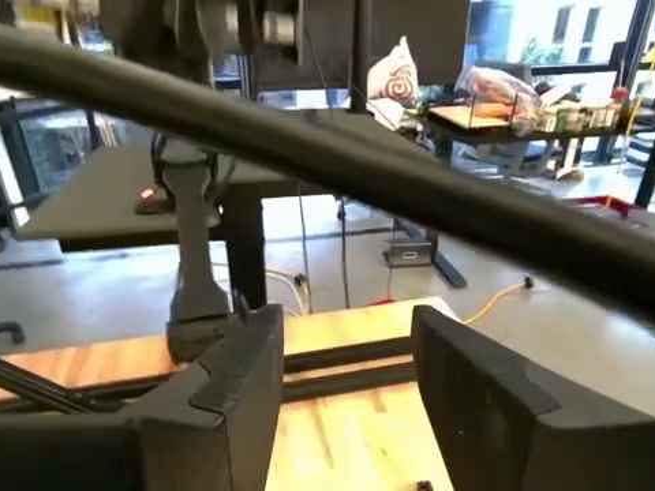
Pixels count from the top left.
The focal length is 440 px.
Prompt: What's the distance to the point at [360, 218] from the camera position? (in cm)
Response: 301.2 cm

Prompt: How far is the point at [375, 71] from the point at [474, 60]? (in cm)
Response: 106.2 cm

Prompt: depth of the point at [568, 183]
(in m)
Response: 3.536 m

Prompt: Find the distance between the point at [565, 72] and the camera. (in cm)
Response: 359.7 cm

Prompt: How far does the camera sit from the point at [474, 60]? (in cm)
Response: 343.2 cm

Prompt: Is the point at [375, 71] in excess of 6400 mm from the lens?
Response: no

